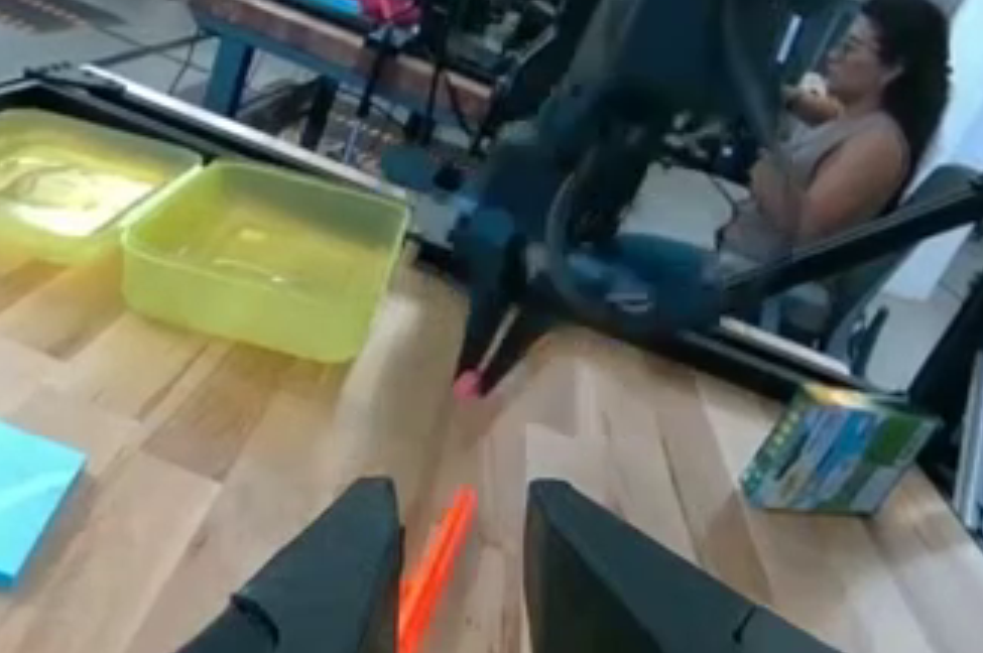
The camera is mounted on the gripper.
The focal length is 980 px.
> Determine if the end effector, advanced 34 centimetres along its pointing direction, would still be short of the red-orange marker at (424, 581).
No
